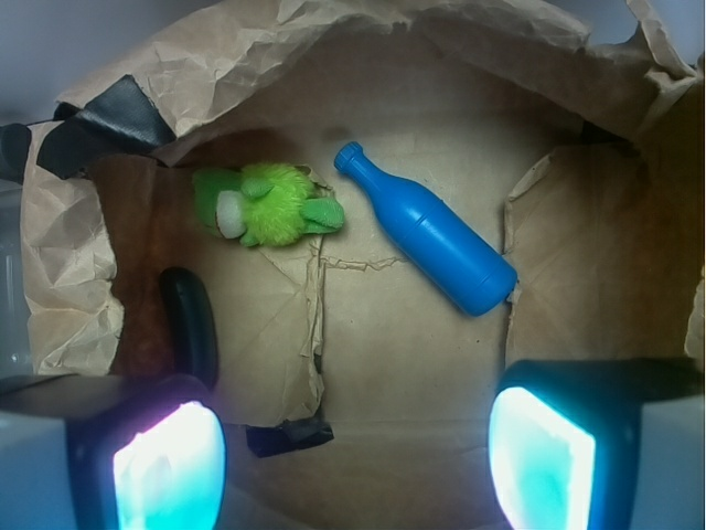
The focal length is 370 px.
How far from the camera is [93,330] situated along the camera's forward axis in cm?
11.5

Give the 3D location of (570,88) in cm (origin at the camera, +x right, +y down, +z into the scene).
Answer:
(9.4, -7.2, 13.7)

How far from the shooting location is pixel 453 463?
0.205m

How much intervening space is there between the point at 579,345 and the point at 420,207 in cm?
12.1

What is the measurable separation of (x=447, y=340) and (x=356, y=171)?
0.107 metres

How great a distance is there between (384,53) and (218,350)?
0.183 metres

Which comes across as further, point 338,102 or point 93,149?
point 338,102

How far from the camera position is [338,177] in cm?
20.8

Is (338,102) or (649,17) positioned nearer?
(649,17)

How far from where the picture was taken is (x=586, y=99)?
0.137 metres

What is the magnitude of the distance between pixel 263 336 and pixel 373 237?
0.086 m

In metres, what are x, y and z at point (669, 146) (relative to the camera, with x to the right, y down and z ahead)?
(0.134, -0.050, 0.131)

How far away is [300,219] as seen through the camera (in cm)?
18.4

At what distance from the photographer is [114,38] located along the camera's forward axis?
0.751 feet

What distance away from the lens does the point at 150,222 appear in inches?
8.28

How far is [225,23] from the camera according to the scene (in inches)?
4.45

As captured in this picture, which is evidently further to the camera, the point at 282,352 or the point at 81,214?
the point at 282,352

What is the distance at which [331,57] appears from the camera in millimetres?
168

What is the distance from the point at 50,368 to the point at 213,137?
145 mm

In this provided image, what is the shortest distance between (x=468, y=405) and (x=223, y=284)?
15.9 centimetres

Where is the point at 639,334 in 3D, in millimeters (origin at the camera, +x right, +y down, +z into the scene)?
(159, 33, 178)
